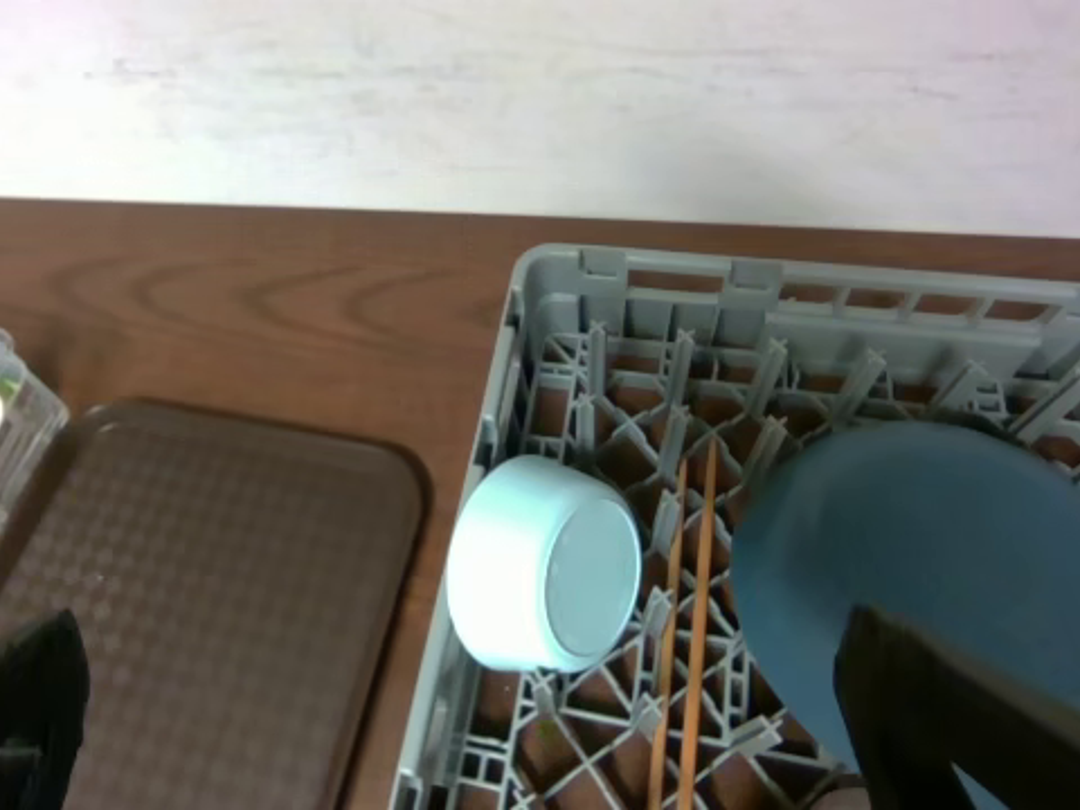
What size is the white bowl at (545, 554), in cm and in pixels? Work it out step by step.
Actual span ≈ 10.5 cm
Opposite edges: (543, 460), (543, 667)
Apparent span = 667 - 460 = 207 px
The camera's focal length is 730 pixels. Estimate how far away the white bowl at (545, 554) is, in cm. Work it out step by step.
Distance from the camera = focal length * actual span / apparent span = 730 * 10.5 / 207 = 37.0 cm
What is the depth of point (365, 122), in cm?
57.8
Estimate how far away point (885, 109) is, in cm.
48.6
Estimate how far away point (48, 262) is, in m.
0.688
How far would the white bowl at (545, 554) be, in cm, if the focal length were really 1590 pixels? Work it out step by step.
Distance from the camera = focal length * actual span / apparent span = 1590 * 10.5 / 207 = 80.7 cm
